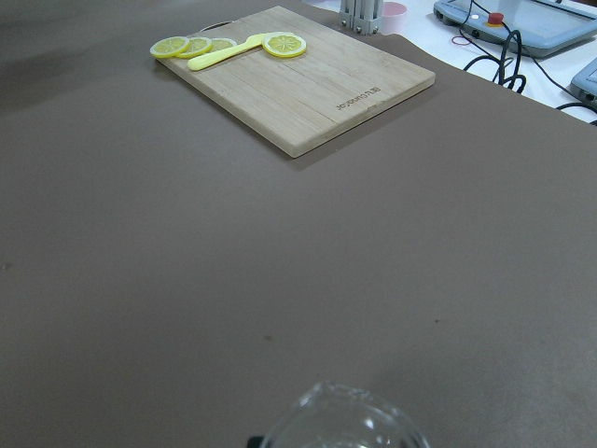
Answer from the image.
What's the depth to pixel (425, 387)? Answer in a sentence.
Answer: Looking through the camera, pixel (425, 387) is about 28.6 centimetres away.
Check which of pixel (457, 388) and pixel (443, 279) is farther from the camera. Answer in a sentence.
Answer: Of pixel (457, 388) and pixel (443, 279), the camera is farther from pixel (443, 279).
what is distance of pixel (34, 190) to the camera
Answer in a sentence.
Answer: From where the picture was taken, pixel (34, 190) is about 43.6 centimetres away.
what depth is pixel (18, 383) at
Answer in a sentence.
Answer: The distance from the camera to pixel (18, 383) is 29.5 centimetres.
